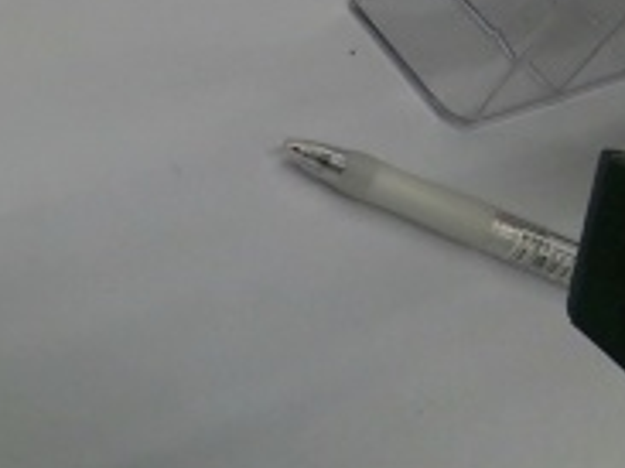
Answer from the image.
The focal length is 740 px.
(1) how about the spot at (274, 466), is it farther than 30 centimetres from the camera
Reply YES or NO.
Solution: NO
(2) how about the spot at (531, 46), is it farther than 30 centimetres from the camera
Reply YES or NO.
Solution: NO
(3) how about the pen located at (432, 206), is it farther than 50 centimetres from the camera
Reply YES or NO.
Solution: NO
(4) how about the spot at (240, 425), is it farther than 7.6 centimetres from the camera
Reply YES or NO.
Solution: YES
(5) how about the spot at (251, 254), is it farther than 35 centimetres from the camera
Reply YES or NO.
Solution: NO
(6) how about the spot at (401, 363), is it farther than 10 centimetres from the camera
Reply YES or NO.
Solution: YES
